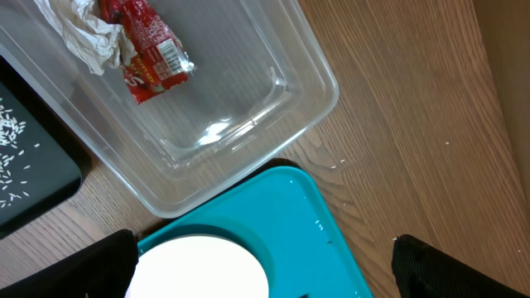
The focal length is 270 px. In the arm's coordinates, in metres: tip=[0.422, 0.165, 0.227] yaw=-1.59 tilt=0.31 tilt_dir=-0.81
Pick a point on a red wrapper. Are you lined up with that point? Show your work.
Red wrapper: pixel (159, 67)
Spot straight below the gripper: (222, 132)
Offset right in the image ~ -0.060 m
Offset up in the image ~ 0.070 m
Image right, in the arm's axes = (cos(yaw), sin(yaw)) = (cos(-1.59), sin(-1.59)) = (-0.019, -1.000)
Image up, in the arm's axes = (-sin(yaw), cos(yaw)) = (1.000, -0.019)
Move = offset right * image right + offset up * image up = -0.060 * (-0.019, -1.000) + 0.070 * (1.000, -0.019) = (0.071, 0.059) m
Goal = tip + move = (0.422, 0.165) + (0.071, 0.059) = (0.493, 0.224) m
Length of the move = sqrt(0.071**2 + 0.059**2) = 0.092 m
Lined up (within 0.02 m)? 0.092 >= 0.02, so no
